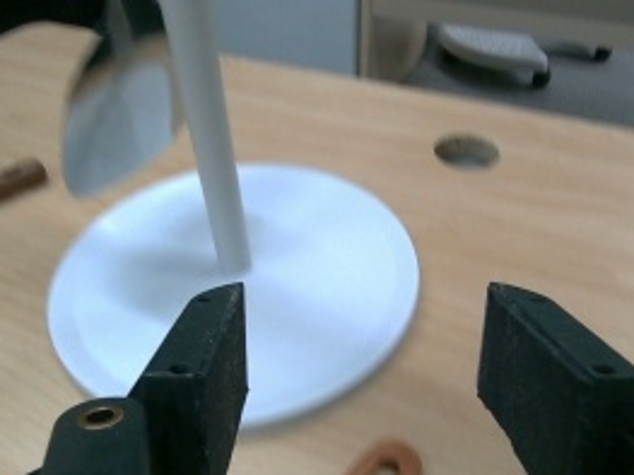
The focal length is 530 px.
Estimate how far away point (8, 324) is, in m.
0.289
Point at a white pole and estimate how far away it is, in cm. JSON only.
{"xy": [194, 80], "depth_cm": 21.9}
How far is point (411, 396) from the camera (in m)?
0.250
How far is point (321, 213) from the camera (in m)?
0.334
